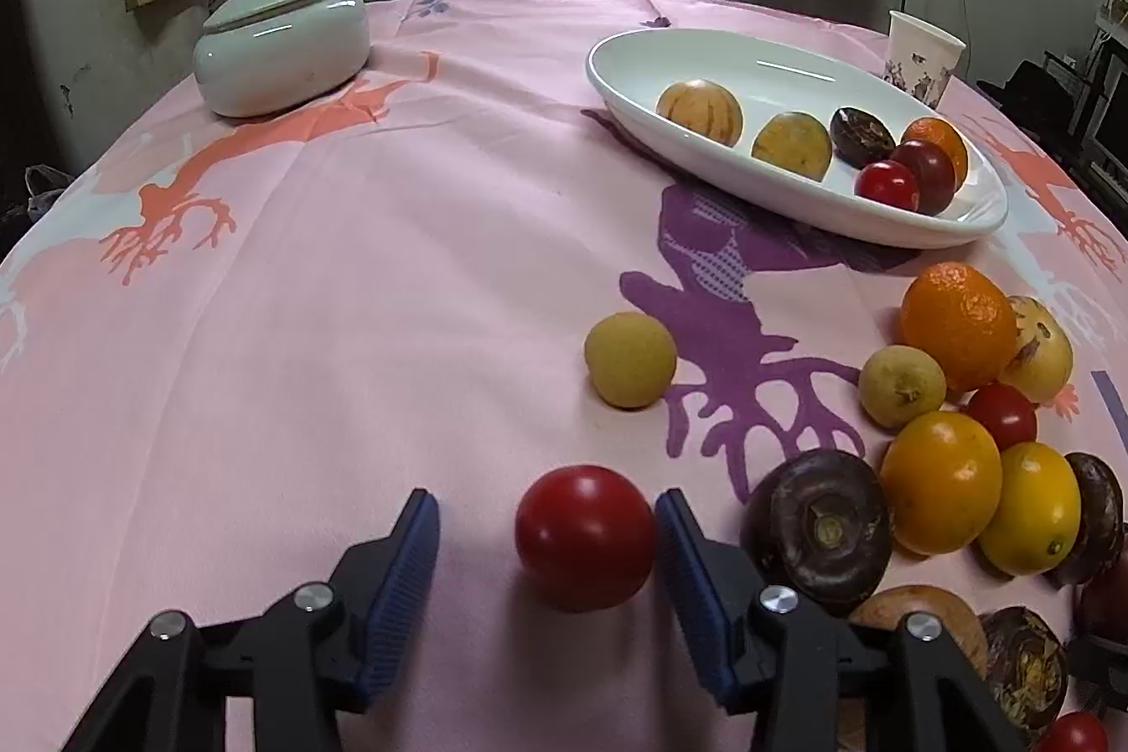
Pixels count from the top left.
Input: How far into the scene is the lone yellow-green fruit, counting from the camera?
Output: 5.3 in
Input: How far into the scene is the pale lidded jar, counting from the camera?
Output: 10.0 in
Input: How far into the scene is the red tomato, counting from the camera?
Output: 3.8 in
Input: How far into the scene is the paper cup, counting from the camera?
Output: 10.6 in
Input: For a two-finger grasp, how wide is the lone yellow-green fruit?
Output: 1.0 in
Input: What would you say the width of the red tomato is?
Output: 1.2 in
